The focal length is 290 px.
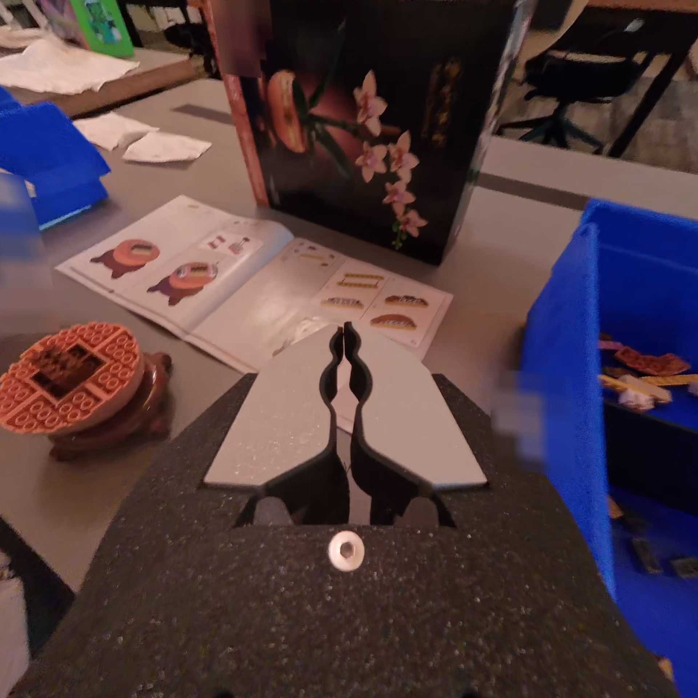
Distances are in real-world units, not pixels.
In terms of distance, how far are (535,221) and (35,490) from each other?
543mm

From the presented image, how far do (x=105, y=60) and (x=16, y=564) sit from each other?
926mm

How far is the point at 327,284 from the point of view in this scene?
1.007 ft

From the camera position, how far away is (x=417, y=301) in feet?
0.96

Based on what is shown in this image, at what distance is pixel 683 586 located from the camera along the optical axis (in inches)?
6.35

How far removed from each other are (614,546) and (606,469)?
43 mm

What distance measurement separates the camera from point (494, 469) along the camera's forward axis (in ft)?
0.22

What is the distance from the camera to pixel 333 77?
9.45 inches

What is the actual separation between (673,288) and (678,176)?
41.5 centimetres

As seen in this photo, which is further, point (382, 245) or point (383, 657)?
point (382, 245)

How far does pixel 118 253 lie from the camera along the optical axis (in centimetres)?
33.6

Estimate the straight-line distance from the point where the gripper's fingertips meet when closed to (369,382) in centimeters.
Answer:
5.6

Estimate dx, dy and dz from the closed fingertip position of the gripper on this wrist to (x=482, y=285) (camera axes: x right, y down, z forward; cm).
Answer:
(14.1, -5.6, 16.3)

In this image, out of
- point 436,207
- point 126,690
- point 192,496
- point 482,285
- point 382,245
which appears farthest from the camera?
point 382,245

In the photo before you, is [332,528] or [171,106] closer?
[332,528]

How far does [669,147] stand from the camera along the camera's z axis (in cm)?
200.0

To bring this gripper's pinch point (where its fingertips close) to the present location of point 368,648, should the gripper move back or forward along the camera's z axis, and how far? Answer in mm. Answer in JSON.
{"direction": "back", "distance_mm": 104}

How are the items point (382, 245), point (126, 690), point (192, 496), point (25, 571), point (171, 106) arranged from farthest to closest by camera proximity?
point (171, 106)
point (382, 245)
point (25, 571)
point (192, 496)
point (126, 690)

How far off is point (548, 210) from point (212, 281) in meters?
0.43

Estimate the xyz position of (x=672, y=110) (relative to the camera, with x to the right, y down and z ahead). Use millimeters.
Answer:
(2648, -1951, 2398)

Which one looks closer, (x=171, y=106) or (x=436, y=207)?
(x=436, y=207)

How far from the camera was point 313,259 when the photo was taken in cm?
33.0

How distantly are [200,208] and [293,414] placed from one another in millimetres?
414

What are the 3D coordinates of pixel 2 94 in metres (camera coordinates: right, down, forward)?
(-0.472, -0.347, 0.399)

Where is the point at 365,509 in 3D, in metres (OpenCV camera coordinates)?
(0.010, 0.103, 0.188)

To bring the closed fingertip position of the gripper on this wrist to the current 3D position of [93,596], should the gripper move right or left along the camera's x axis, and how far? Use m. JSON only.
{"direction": "left", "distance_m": 0.040}

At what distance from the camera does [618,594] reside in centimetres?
15.9
